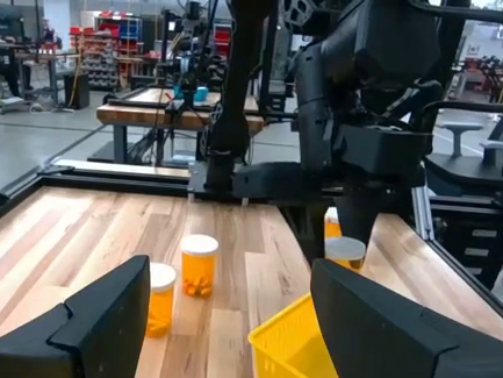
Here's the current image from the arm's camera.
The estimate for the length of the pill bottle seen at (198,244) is 7.4 cm.
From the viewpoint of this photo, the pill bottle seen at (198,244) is 45.0 cm away.
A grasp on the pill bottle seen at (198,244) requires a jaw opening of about 4.1 cm.
